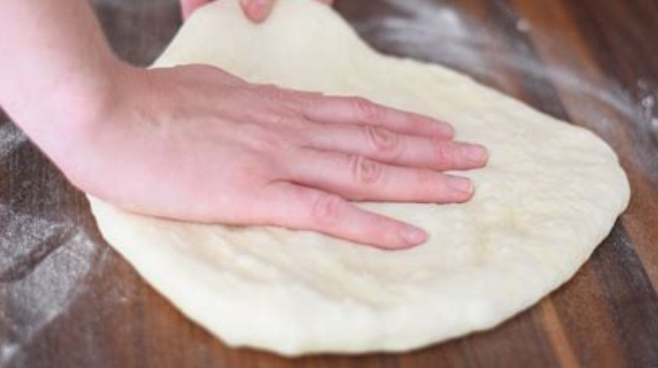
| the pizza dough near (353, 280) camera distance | 741 mm |
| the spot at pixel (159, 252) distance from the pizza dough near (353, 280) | 83 mm |
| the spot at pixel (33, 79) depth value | 728 mm |
